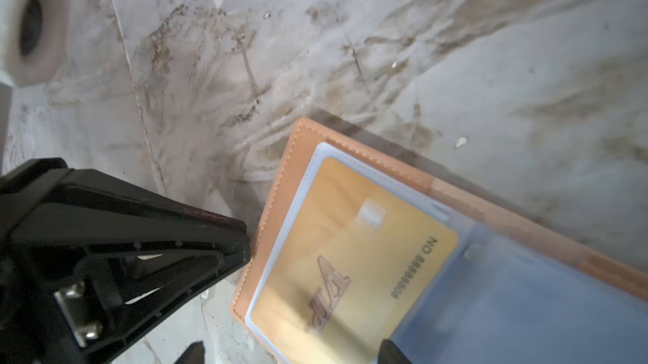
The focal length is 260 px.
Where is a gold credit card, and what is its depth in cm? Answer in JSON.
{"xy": [365, 251], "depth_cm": 9.9}
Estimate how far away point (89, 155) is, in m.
0.23
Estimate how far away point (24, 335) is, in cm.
8.9
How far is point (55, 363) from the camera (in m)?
0.10
